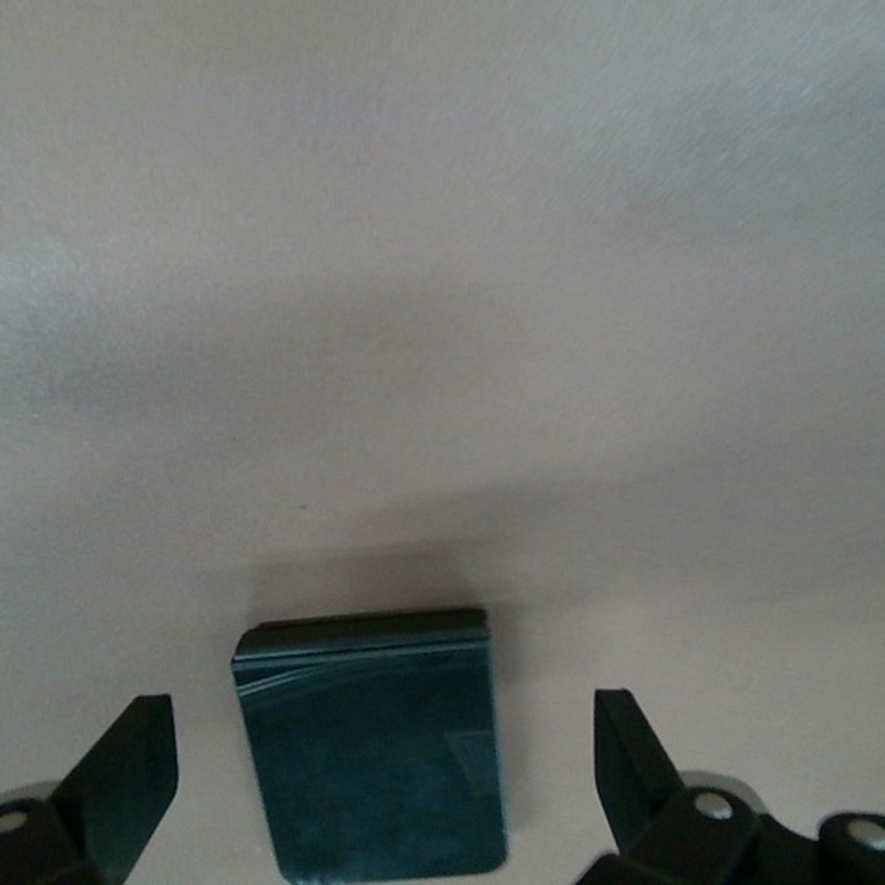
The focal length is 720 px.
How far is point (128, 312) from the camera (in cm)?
18.3
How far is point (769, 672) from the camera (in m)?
0.21
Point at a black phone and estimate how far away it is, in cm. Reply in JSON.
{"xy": [373, 756], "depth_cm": 20.1}
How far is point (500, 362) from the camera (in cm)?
18.6
